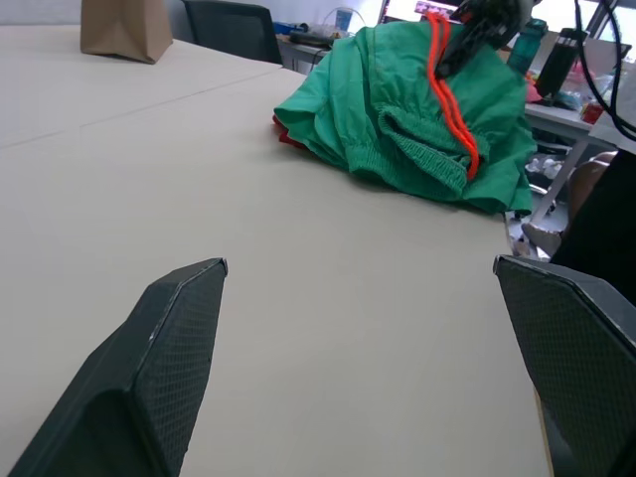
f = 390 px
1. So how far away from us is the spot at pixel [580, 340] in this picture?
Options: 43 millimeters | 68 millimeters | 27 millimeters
68 millimeters
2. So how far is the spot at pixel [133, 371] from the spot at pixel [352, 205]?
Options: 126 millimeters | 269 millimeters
269 millimeters
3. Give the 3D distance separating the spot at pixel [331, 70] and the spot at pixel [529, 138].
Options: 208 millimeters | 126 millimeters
208 millimeters
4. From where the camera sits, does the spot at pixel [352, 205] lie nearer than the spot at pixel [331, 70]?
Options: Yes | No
Yes
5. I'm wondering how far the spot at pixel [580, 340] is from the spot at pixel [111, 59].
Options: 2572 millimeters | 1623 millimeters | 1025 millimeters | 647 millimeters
647 millimeters
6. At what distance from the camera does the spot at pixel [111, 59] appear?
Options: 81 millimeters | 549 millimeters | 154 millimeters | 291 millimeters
549 millimeters
